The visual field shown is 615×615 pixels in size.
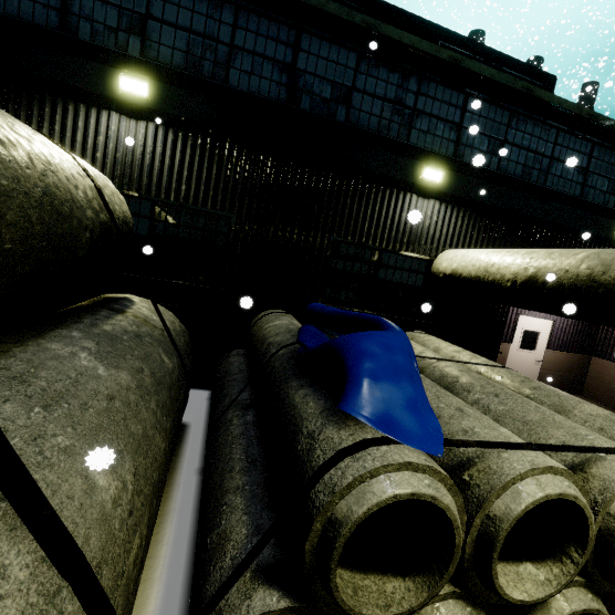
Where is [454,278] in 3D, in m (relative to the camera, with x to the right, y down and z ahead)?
(3.12, -0.62, 7.36)

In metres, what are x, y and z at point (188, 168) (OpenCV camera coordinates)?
(-2.21, -2.59, 6.74)

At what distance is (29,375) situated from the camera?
7.20ft

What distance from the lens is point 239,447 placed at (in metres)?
3.71

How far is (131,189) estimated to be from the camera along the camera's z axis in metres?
6.59

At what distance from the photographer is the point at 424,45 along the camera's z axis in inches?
282

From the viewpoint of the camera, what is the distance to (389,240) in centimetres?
782

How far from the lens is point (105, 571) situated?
1.64 metres

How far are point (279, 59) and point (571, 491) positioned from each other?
7.93 m

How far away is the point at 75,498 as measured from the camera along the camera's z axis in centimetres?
168

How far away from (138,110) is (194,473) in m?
6.10

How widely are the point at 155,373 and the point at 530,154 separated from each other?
9540 millimetres

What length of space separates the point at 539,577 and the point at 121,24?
30.2 ft

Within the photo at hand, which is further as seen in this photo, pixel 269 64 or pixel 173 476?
pixel 269 64

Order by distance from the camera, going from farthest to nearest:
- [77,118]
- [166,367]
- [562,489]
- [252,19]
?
[252,19] > [77,118] > [166,367] > [562,489]

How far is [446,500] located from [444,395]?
1557 millimetres

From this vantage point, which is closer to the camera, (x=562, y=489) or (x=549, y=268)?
(x=562, y=489)

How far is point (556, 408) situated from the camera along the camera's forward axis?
13.8 ft

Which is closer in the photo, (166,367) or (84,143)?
(166,367)

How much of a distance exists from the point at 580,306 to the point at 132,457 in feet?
18.2

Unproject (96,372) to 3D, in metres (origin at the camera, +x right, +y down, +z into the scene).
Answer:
(-1.53, 0.47, 2.65)

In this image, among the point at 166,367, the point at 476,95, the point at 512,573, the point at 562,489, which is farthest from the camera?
the point at 476,95

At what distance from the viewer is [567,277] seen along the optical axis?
15.9 ft
